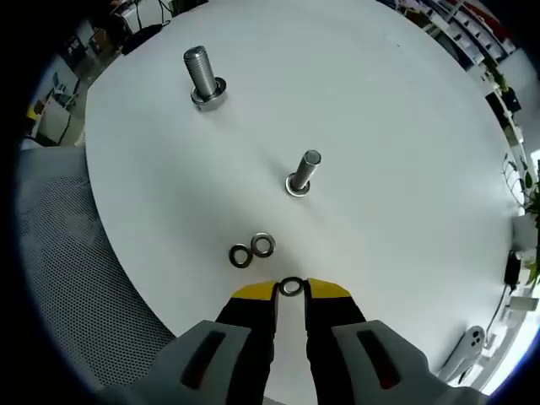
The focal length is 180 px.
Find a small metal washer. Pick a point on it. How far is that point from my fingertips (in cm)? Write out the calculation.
Where the fingertips would meet: at (297, 275), depth ≈ 12.8 cm
Small metal washer: at (261, 235), depth ≈ 14.2 cm
Forward = object depth − fingertip depth = 14.2 − 12.8 = 1.4 cm
Right of the fingertips ≈ -2.8 cm
Down from the fingertips ≈ -2.8 cm
Total distance = √(forward² + right² + down²) = √(1.4² + (-2.8)² + (-2.8)²) = 4.2 cm
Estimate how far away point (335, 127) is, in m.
0.162
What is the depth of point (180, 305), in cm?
12.6
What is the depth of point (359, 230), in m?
0.149
